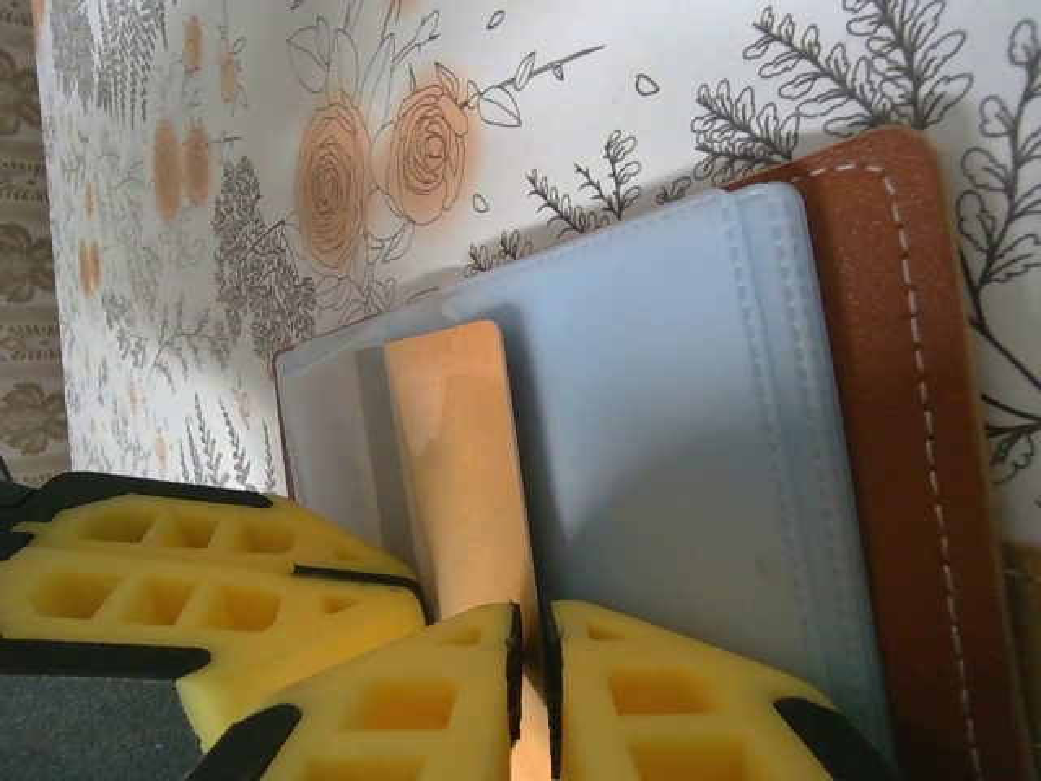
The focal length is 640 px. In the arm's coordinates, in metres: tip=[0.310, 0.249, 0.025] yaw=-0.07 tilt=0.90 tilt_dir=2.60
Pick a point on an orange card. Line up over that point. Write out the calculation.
Orange card: at (454, 456)
Spot straight below the gripper: (533, 632)
Error right in the picture ≈ -0.017 m
Error up in the picture ≈ 0.024 m
Picture right, in the arm's axes = (cos(yaw), sin(yaw)) = (cos(-0.07), sin(-0.07)) = (0.998, -0.070)
Picture up, in the arm's axes = (-sin(yaw), cos(yaw)) = (0.070, 0.998)
Move = error right × picture right + error up × picture up = -0.017 × (0.998, -0.070) + 0.024 × (0.070, 0.998) = (-0.015, 0.025) m
Goal = tip + move = (0.310, 0.249) + (-0.015, 0.025) = (0.295, 0.274) m
Length of the move = √((-0.015)² + 0.025²) = 0.029 m
Lined up to begin with (within 0.02 m)? 0.029 ≥ 0.02, so no
